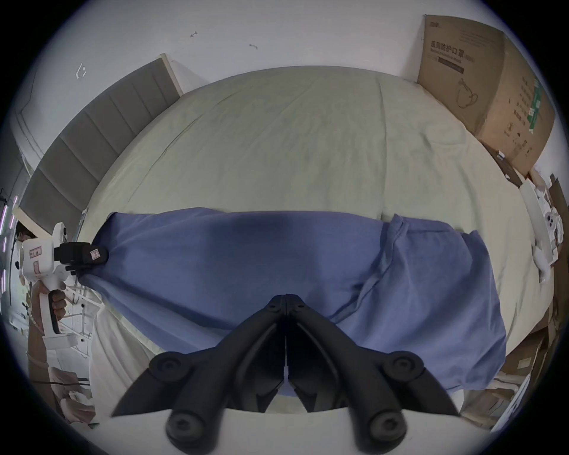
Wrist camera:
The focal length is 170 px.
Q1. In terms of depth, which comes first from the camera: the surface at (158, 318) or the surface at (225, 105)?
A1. The surface at (158, 318).

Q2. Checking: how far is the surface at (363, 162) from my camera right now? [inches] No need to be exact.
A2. About 8 in.

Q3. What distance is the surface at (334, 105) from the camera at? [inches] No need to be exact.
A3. About 12 in.

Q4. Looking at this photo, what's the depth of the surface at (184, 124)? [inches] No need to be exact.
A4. About 15 in.

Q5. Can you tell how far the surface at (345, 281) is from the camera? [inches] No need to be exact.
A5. About 6 in.

